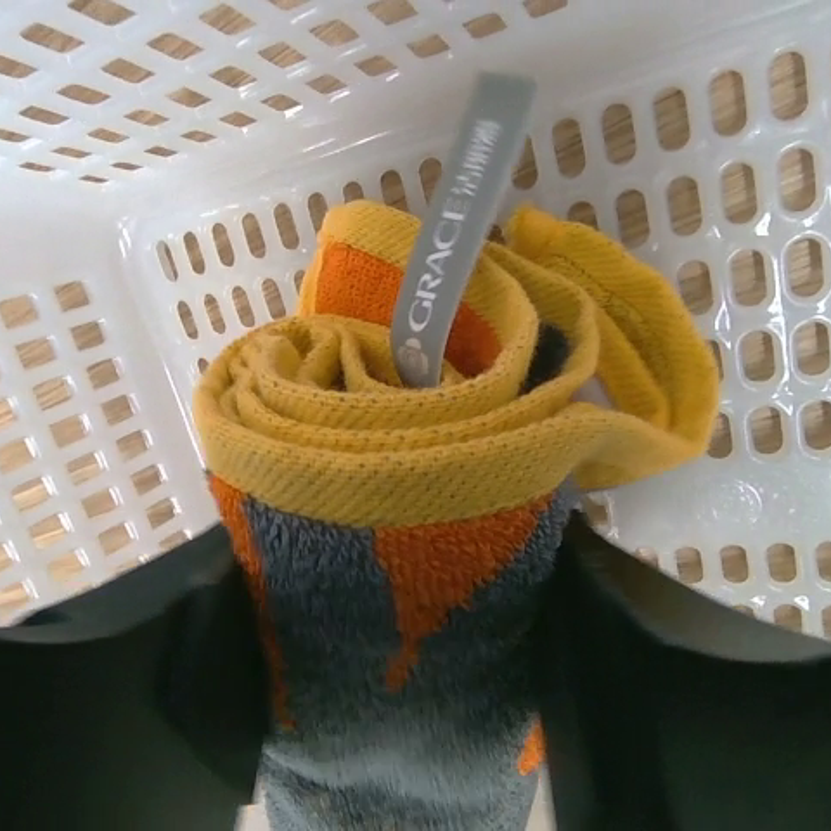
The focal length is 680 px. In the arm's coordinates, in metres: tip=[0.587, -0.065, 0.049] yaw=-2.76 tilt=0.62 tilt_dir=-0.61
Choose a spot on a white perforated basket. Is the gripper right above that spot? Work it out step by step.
White perforated basket: pixel (99, 180)
Where the gripper would land: (441, 453)
Offset right in the image ≈ -0.079 m
Offset up in the image ≈ 0.065 m
Image right, in the arm's axes = (cos(yaw), sin(yaw)) = (cos(-2.76), sin(-2.76)) = (-0.928, -0.372)
Image up, in the arm's axes = (-sin(yaw), cos(yaw)) = (0.372, -0.928)
Move = offset right × image right + offset up × image up = -0.079 × (-0.928, -0.372) + 0.065 × (0.372, -0.928) = (0.097, -0.031) m
Goal = tip + move = (0.587, -0.065) + (0.097, -0.031) = (0.684, -0.096) m
Distance to move = √(0.097² + (-0.031)²) = 0.102 m
Lined up (within 0.02 m)? 0.102 ≥ 0.02, so no
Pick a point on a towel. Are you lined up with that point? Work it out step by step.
Towel: pixel (397, 515)
Where the gripper would land: (441, 453)
Offset right in the image ≈ 0.023 m (as if seen from straight overhead; perspective puts the point's pixel left of the landing spot)
Offset up in the image ≈ 0.030 m (as if seen from straight overhead; perspective puts the point's pixel below the landing spot)
Image right, in the arm's axes = (cos(yaw), sin(yaw)) = (cos(-2.76), sin(-2.76)) = (-0.928, -0.372)
Image up, in the arm's axes = (-sin(yaw), cos(yaw)) = (0.372, -0.928)
Move = offset right × image right + offset up × image up = 0.023 × (-0.928, -0.372) + 0.030 × (0.372, -0.928) = (-0.010, -0.036) m
Goal = tip + move = (0.587, -0.065) + (-0.010, -0.036) = (0.577, -0.101) m
Distance to move = √((-0.010)² + (-0.036)²) = 0.037 m
Lined up (within 0.02 m)? 0.037 ≥ 0.02, so no
